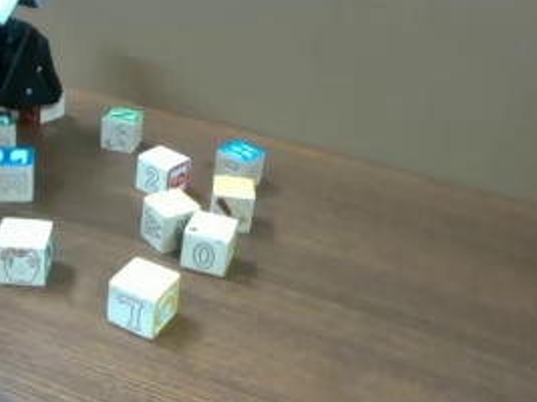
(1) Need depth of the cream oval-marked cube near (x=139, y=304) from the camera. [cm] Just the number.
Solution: 35.8
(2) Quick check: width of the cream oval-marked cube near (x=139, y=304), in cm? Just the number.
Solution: 4.1
